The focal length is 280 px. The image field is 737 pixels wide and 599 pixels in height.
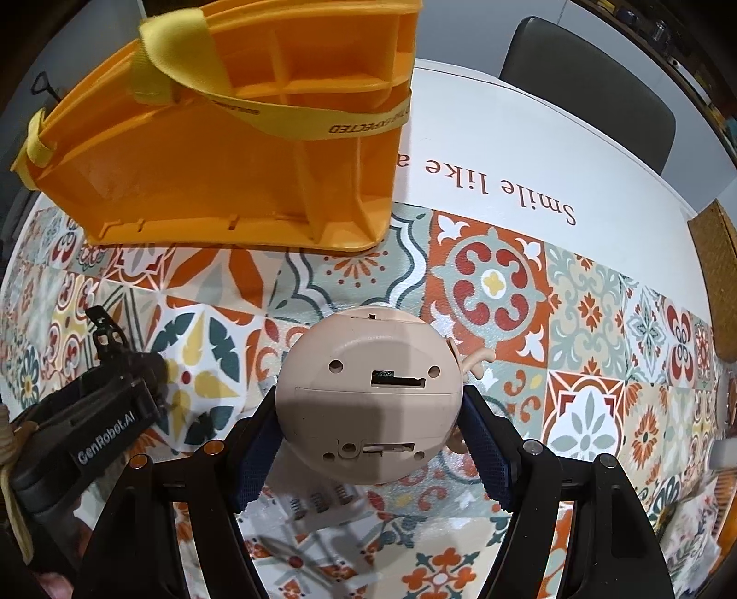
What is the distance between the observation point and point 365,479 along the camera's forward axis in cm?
9.9

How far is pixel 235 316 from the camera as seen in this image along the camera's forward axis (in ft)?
0.540

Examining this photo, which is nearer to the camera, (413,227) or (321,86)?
(321,86)

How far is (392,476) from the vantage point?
0.099 metres

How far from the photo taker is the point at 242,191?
0.449 ft

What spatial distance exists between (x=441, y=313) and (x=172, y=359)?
0.180 meters

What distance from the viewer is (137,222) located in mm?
162

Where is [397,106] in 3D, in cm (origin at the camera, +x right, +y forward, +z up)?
(1.0, 8.9, 8.3)

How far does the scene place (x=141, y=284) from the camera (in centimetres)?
16.8

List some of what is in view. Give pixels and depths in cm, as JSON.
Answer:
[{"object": "round beige gadget", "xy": [371, 396], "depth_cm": 9.3}, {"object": "orange bin", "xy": [258, 152], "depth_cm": 10.3}, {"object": "table", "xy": [529, 152], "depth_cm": 22.5}]

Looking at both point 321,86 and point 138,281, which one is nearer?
point 321,86

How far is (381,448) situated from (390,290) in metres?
0.100

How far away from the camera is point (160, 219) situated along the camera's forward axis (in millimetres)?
162

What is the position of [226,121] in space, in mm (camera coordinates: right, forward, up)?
(-57, 80, 76)

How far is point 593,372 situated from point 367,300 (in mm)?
176

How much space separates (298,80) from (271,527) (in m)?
0.215

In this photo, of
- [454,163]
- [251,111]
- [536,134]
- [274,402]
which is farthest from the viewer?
[536,134]

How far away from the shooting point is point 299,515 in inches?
4.85
